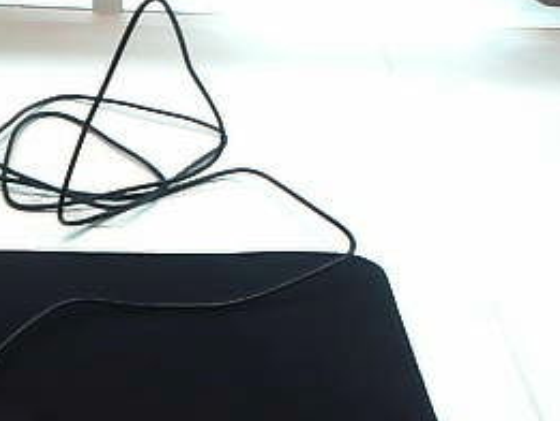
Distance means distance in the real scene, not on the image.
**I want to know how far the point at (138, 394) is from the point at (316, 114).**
27.0 centimetres

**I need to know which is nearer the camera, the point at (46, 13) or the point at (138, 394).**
the point at (138, 394)

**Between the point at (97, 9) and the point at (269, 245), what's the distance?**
33.3 centimetres

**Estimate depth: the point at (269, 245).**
45.3 centimetres

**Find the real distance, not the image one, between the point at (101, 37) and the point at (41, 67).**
6.7 centimetres

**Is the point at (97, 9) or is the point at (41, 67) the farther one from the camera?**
the point at (97, 9)

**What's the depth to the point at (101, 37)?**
66.7 centimetres

